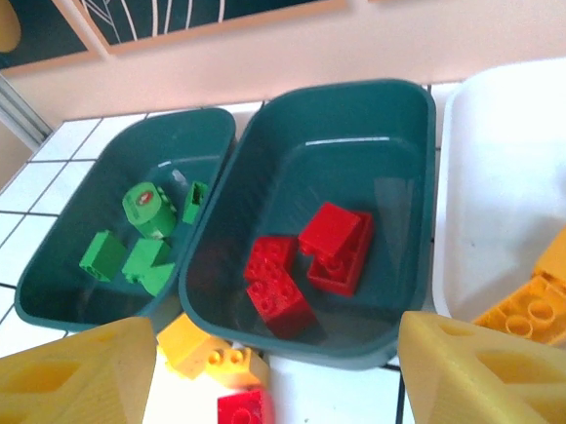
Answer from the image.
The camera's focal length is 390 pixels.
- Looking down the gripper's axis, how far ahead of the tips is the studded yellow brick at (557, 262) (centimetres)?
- That'd be 11.4 cm.
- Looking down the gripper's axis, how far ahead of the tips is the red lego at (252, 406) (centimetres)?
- That'd be 8.9 cm.
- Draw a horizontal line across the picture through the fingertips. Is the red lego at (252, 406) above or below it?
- The red lego at (252, 406) appears below the fingertips in the picture.
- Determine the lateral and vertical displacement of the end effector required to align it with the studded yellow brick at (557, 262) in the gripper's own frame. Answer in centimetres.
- To center the studded yellow brick at (557, 262) on the tool axis, the gripper moves 16.8 cm right and 6.3 cm down.
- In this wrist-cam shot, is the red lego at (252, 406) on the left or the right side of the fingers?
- That's left.
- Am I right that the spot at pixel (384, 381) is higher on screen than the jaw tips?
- No.
